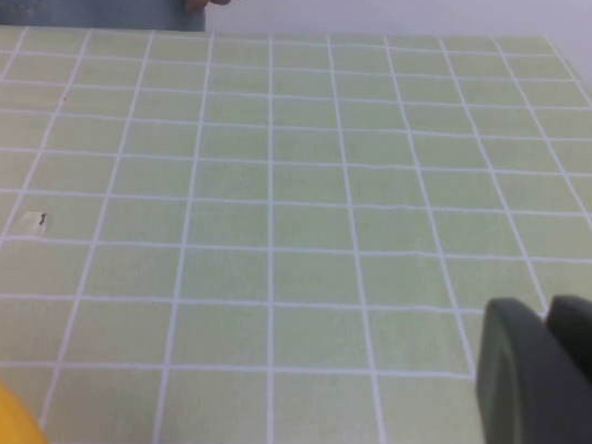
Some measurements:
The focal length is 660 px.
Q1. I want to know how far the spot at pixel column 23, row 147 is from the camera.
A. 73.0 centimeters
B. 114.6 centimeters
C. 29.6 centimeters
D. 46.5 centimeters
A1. D

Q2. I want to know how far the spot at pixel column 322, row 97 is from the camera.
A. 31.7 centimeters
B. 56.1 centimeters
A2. B

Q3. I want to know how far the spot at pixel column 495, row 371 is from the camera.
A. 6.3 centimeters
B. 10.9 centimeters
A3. B

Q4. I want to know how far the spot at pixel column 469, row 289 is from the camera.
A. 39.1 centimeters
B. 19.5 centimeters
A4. A

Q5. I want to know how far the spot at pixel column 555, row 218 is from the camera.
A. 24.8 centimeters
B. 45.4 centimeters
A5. B

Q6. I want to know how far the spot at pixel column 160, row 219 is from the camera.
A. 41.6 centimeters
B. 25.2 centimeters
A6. A

